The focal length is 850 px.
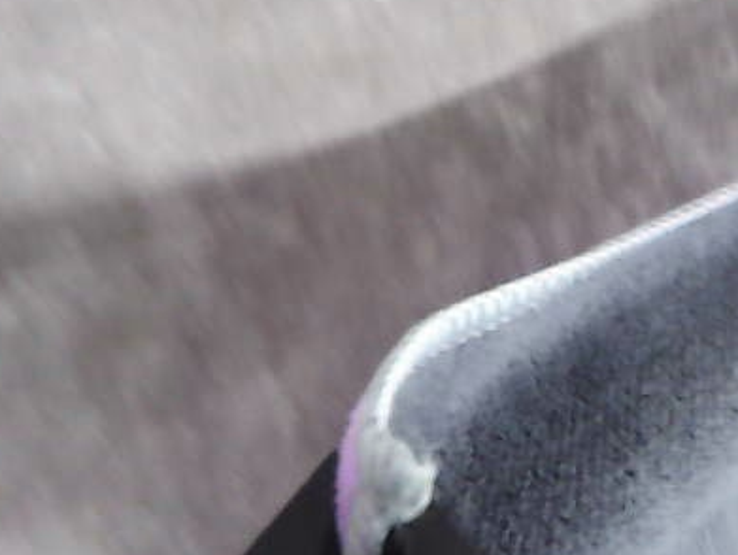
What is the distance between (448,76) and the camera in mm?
194

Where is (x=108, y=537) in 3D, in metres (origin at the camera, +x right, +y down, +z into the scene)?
(-0.047, 0.047, 0.154)

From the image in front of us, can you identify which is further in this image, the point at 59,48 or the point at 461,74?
the point at 461,74

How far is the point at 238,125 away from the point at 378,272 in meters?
0.04

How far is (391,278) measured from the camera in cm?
18.4

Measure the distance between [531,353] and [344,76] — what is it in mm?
73

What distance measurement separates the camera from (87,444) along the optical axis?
15.3cm

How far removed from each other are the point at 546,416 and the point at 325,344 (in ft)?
0.17

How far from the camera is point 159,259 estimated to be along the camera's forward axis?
161mm

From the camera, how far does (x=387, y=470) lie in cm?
11.6

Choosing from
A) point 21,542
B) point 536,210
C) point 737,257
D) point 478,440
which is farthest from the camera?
point 737,257

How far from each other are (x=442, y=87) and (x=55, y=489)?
0.12 m

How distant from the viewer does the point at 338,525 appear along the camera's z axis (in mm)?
103

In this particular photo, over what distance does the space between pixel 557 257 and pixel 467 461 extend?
2.27 inches

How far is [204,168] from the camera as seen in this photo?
0.545 feet

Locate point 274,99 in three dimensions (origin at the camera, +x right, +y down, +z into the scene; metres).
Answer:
(-0.019, -0.036, 0.174)

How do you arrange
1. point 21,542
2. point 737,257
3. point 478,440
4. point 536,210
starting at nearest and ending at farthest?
point 21,542
point 478,440
point 536,210
point 737,257

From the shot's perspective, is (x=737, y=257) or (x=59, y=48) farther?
(x=737, y=257)

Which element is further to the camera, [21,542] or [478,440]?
[478,440]

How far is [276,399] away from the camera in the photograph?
171 mm

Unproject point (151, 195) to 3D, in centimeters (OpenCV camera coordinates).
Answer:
(-4.1, -1.5, 16.1)

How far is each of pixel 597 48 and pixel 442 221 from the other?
66 mm

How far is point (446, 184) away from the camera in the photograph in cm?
19.2
